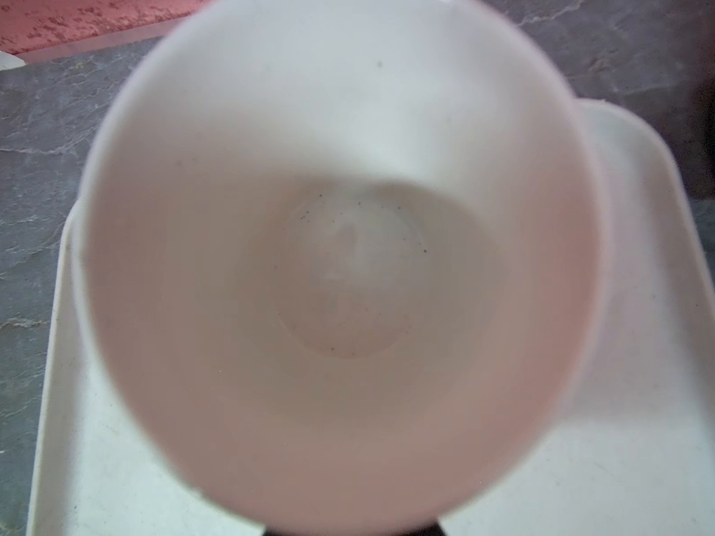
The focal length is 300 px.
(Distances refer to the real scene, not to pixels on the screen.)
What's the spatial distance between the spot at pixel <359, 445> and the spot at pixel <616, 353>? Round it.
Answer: 0.11 m.
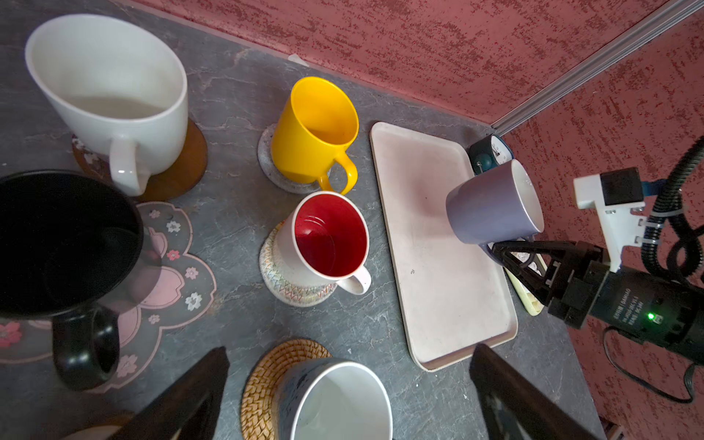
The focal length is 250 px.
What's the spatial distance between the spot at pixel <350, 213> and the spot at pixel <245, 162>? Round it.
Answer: 0.15 m.
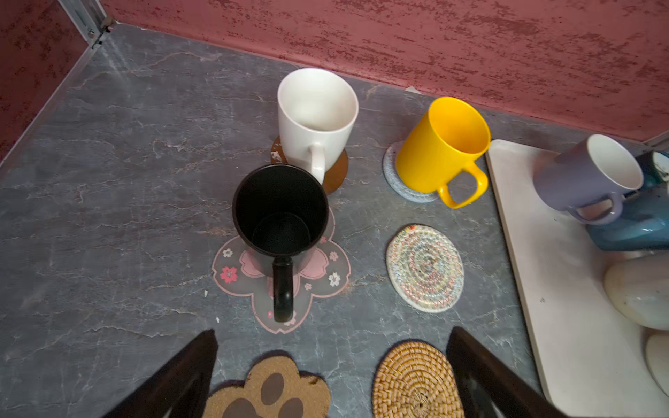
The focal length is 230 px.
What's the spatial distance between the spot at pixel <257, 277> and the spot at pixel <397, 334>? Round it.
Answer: 0.17 m.
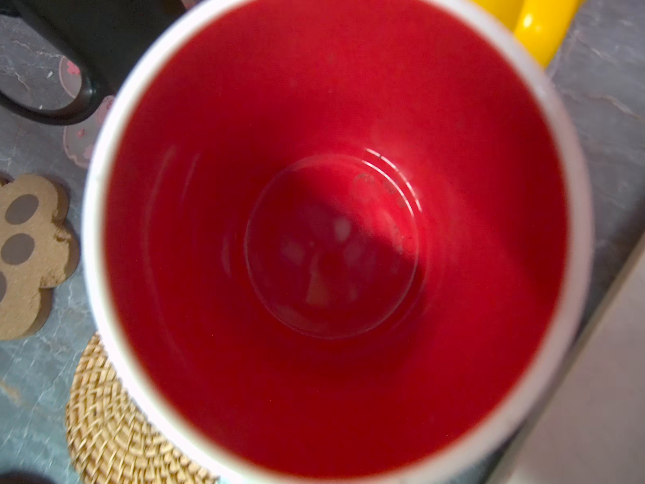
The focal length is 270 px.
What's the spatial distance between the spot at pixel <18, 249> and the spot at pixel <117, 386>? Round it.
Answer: 0.12 m.
